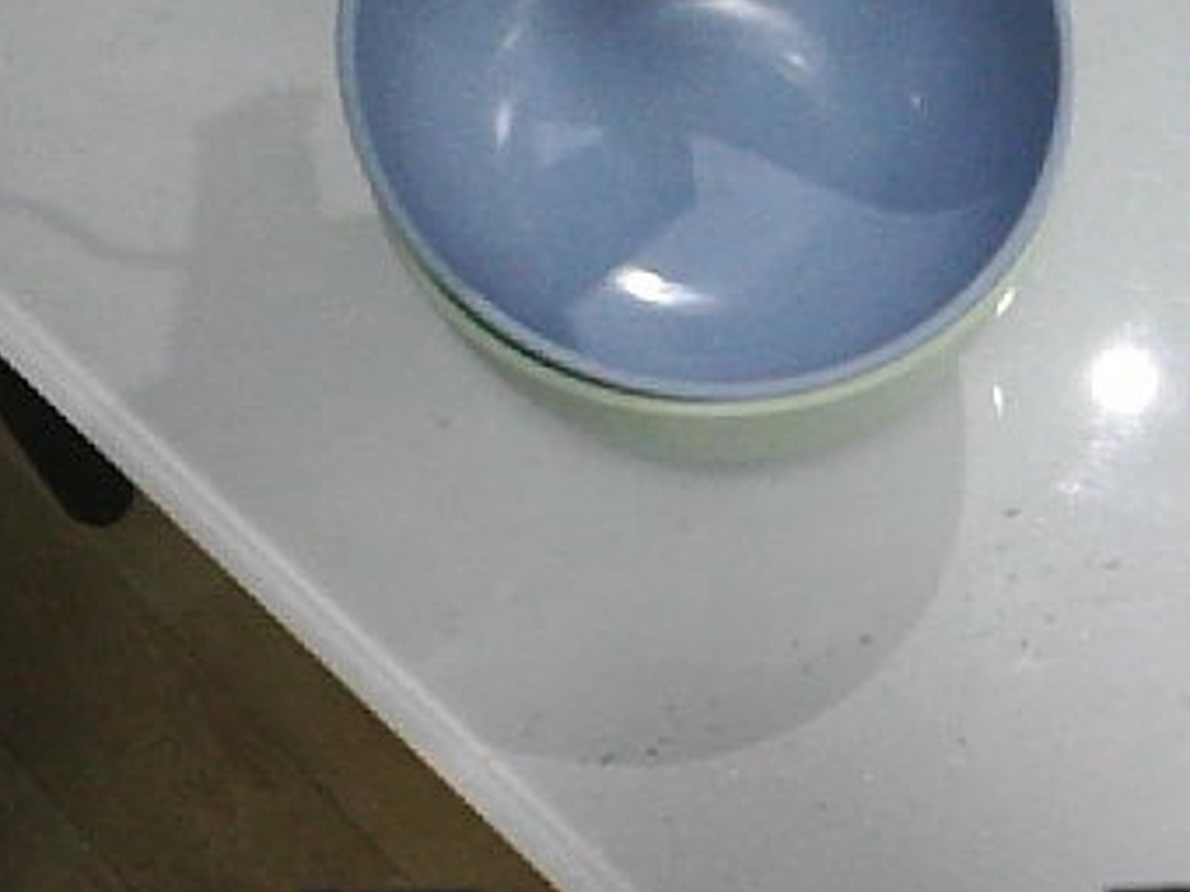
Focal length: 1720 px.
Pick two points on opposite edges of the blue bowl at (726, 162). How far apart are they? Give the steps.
Actual span: about 13.4 cm
Opposite edges: (344, 82), (1062, 82)
Apparent span = 1062 - 344 = 718 px
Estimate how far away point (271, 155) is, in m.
0.40
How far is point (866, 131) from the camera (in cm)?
37.1
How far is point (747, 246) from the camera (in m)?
0.37
